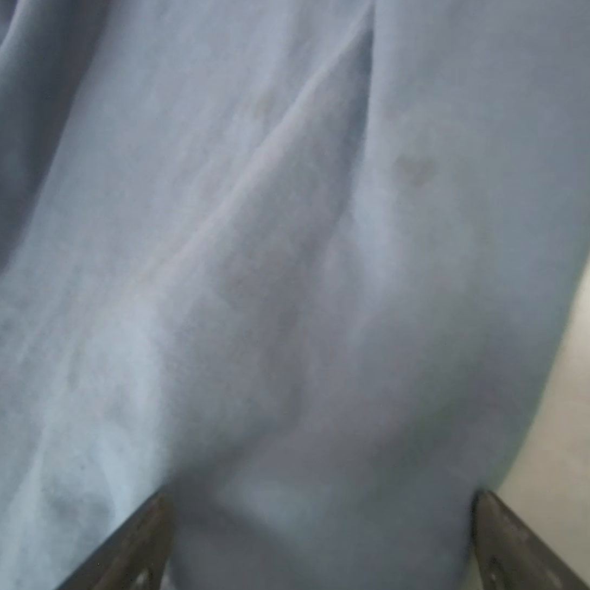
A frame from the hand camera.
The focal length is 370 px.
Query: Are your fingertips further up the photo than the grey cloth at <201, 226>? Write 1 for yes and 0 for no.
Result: 0.
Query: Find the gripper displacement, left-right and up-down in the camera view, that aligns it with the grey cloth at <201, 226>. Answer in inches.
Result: That's 1.5 inches left and 2.1 inches up.
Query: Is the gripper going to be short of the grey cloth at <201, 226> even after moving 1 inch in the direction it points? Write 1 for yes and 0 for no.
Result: 1
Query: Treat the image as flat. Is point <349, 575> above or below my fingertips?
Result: Point <349, 575> appears below the fingertips in the image.
